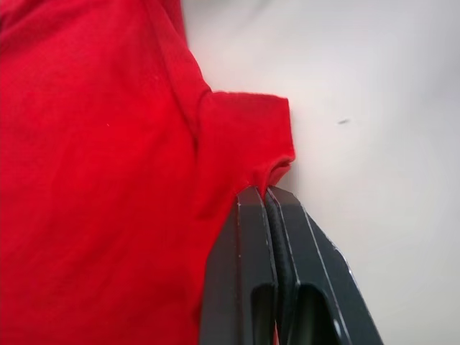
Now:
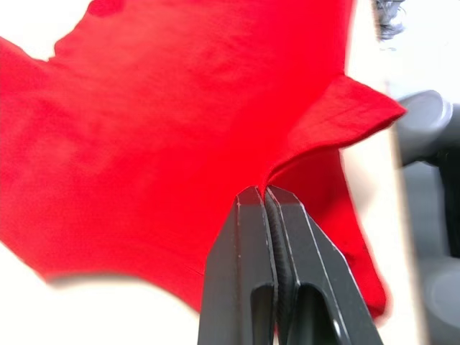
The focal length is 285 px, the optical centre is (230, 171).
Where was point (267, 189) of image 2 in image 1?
on the gripper
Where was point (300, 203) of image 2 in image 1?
on the gripper
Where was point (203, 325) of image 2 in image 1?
on the gripper
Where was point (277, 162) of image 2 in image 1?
moved
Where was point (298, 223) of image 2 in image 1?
on the gripper
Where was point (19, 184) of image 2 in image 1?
out of view
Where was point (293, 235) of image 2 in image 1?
on the gripper
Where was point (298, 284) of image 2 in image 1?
on the gripper
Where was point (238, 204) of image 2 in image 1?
on the gripper
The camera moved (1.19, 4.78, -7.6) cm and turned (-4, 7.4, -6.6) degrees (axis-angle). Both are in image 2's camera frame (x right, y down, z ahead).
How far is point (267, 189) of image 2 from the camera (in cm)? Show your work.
Same point in image 1: it moves with the camera, so can't triangulate
Depth by eye ~ 8.8 cm
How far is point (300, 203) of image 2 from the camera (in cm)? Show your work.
Same point in image 1: it moves with the camera, so can't triangulate
Depth by eye ~ 7.5 cm
